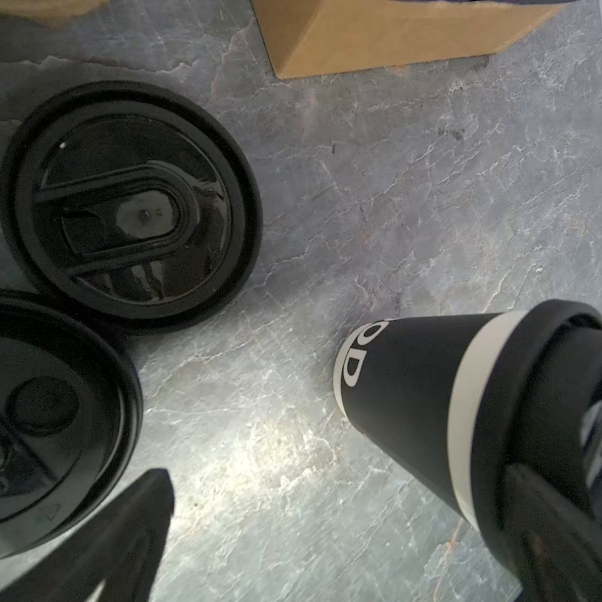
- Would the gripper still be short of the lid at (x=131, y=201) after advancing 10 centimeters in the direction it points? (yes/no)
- No
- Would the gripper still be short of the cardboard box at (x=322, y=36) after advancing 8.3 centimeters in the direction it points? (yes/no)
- Yes
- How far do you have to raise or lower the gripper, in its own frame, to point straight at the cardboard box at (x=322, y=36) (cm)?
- 12 centimeters up
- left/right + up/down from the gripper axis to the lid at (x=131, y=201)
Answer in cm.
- 7 centimeters left; 6 centimeters up
